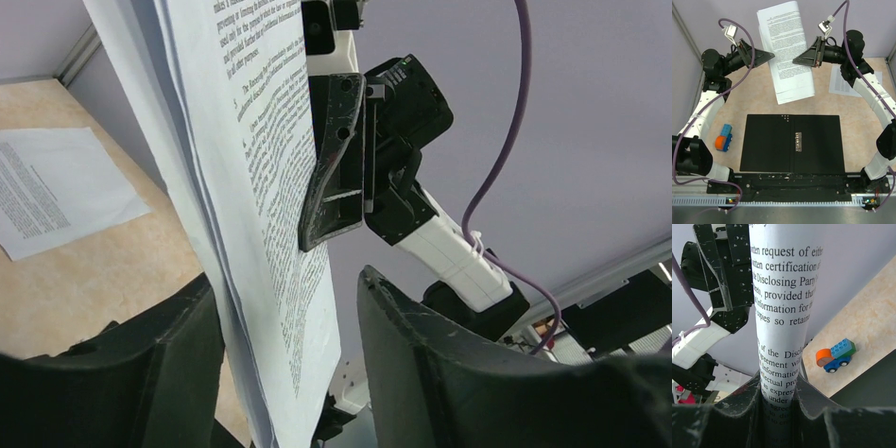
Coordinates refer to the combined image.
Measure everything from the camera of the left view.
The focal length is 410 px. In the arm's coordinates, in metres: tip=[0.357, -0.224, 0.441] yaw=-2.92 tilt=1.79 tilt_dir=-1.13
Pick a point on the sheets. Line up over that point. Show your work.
Sheets: at (262, 212)
Where the gripper would land: (257, 299)
Gap right in the image ≈ -0.016 m
Gap up in the image ≈ 0.024 m
Image right, in the arm's axes = (cos(yaw), sin(yaw)) = (cos(-2.92), sin(-2.92)) = (-0.976, -0.220)
Image up, in the arm's axes = (-sin(yaw), cos(yaw)) = (0.220, -0.976)
Move = gap right × image right + gap up × image up = -0.016 × (-0.976, -0.220) + 0.024 × (0.220, -0.976) = (0.021, -0.020) m
Goal = tip + move = (0.357, -0.224) + (0.021, -0.020) = (0.378, -0.244) m
Length of the move = √(0.021² + (-0.020)²) = 0.029 m
Already lined up (within 0.02 m)? 0.029 ≥ 0.02, so no
